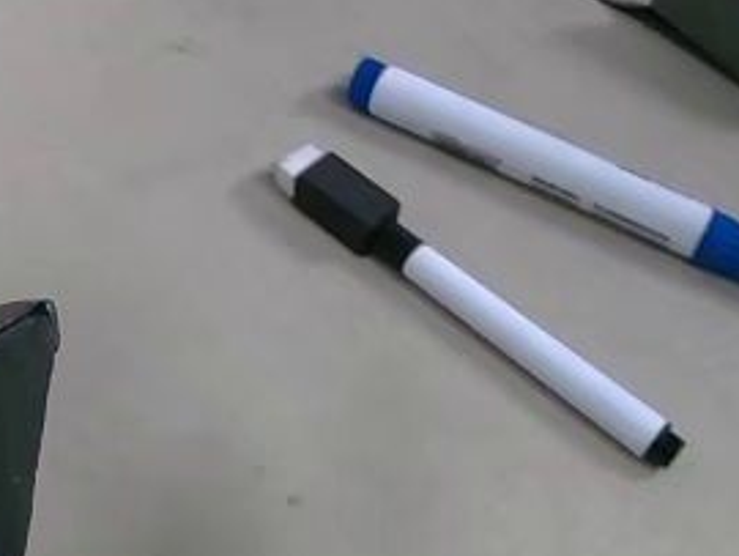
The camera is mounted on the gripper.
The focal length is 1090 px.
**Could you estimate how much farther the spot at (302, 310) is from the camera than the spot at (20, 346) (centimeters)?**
approx. 12.3 cm

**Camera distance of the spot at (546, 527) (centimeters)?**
approx. 19.4 cm

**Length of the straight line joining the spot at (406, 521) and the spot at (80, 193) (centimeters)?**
approx. 9.6 cm

